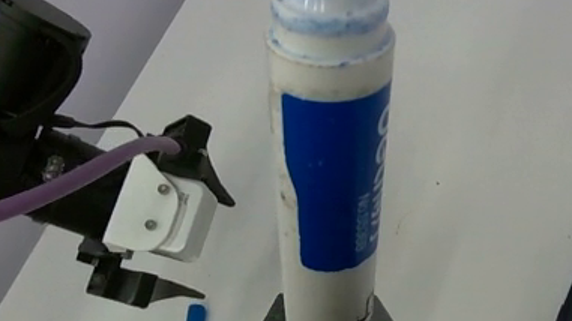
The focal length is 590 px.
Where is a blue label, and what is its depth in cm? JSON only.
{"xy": [335, 140], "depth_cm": 6.7}
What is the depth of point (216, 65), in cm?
72.6
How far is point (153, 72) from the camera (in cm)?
80.8
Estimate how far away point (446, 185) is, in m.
0.450
